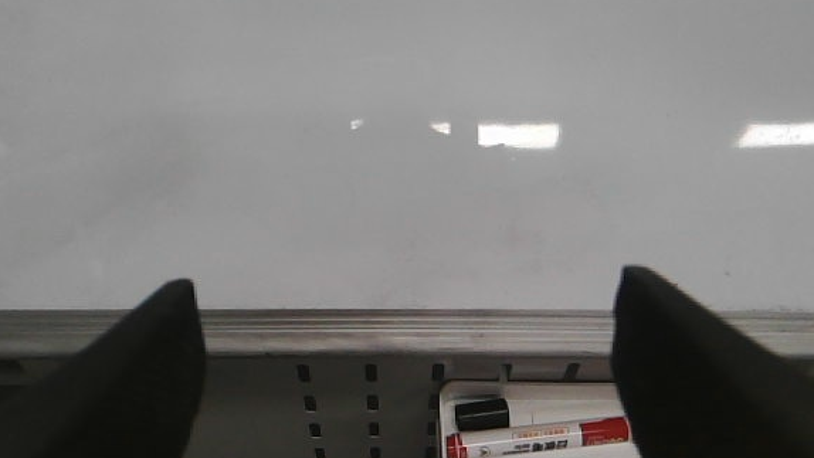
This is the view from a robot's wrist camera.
fingertips → the marker located at x=611, y=430: 33.9 cm
